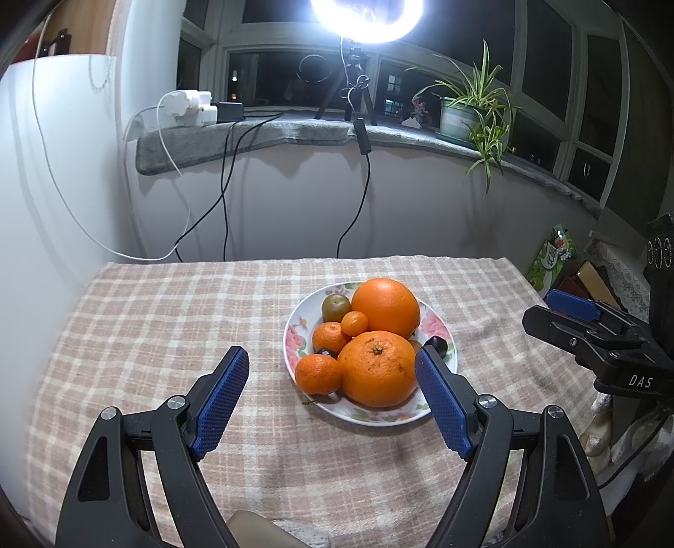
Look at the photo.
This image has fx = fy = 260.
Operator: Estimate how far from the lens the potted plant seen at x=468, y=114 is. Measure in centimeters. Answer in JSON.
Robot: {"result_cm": 45.3}
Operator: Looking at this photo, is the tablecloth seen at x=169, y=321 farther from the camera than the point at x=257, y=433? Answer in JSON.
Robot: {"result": true}
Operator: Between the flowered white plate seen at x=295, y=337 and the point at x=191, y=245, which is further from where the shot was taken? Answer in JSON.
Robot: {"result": "point at x=191, y=245"}
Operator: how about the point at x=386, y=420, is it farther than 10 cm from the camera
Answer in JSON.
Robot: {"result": true}
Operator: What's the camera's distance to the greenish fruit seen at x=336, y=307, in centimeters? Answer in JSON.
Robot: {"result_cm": 26.9}
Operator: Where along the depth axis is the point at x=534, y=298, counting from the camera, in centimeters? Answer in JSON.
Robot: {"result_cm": 38.0}
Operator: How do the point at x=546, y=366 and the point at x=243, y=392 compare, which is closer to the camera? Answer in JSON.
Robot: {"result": "point at x=243, y=392"}
